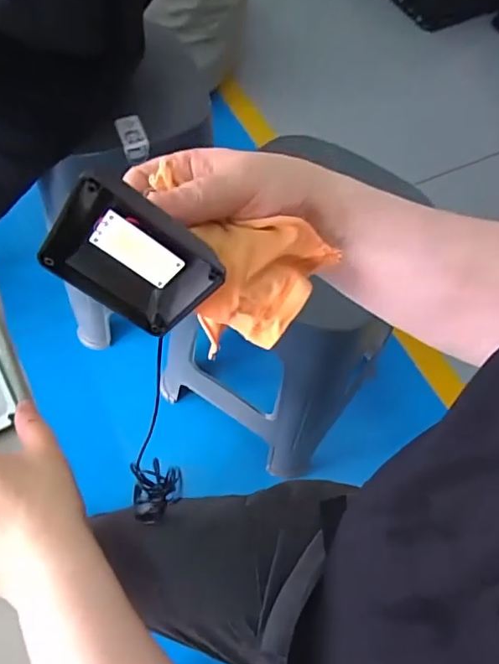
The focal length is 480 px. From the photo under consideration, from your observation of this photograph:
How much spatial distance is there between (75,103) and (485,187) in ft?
6.02

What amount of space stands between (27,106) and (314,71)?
5.072 ft

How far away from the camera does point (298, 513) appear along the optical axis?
1.416 feet

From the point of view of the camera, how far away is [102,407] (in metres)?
0.99

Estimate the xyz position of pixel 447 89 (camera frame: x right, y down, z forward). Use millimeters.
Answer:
(742, -894, 2194)

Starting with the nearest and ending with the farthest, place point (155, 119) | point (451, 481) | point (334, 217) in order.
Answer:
1. point (451, 481)
2. point (334, 217)
3. point (155, 119)

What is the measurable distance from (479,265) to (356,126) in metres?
2.02

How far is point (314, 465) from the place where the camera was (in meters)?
1.08

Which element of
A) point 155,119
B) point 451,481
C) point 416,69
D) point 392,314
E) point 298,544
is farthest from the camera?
point 416,69

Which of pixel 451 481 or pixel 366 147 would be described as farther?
pixel 366 147

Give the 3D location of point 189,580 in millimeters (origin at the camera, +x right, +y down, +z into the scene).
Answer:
(-57, 242, 426)

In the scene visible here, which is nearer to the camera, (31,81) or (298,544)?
(298,544)

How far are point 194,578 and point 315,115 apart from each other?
2083 millimetres

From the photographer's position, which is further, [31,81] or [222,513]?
[31,81]

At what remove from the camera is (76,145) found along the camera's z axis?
84.7 cm

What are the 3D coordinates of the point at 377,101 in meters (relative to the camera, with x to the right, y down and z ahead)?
(0.477, -0.855, 2.165)

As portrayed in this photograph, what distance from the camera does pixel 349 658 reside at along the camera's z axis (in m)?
0.20

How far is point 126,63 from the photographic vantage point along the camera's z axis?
0.81 metres

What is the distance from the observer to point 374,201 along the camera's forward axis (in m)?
0.33

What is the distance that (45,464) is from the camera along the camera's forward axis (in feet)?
0.84

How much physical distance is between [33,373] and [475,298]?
821 mm

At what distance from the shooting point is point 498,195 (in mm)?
2227

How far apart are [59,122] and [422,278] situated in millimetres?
702
